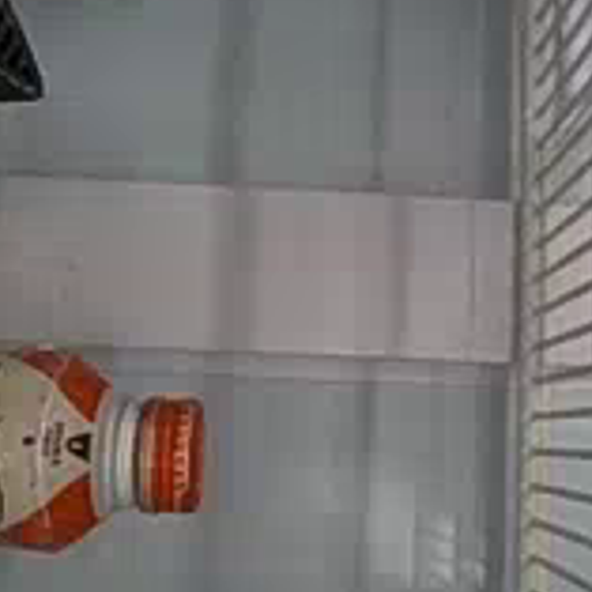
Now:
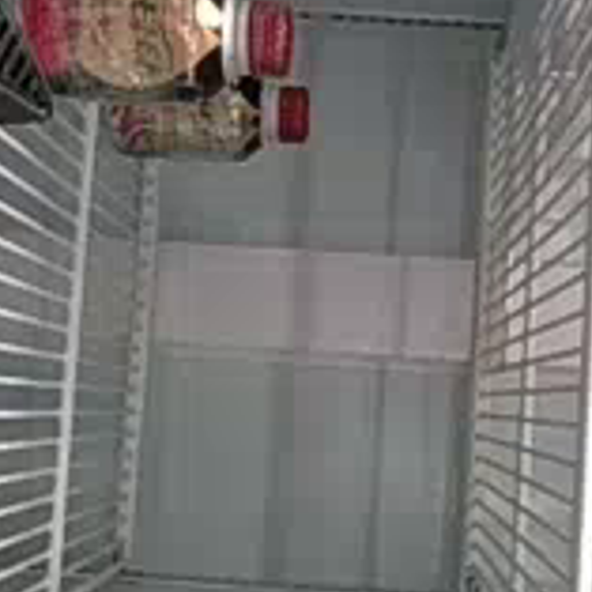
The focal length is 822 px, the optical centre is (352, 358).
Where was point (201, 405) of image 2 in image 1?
hidden
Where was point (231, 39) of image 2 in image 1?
out of view
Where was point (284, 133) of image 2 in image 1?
out of view
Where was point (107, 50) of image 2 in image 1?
out of view
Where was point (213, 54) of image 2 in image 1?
out of view
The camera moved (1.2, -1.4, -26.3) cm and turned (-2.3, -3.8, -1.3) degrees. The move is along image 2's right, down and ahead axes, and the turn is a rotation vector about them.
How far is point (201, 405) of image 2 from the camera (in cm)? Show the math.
Match in image 1: hidden, so can't triangulate
Estimated depth ≈ 68.1 cm
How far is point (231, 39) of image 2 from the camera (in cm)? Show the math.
Match in image 1: out of view, so can't triangulate
Estimated depth ≈ 39.6 cm
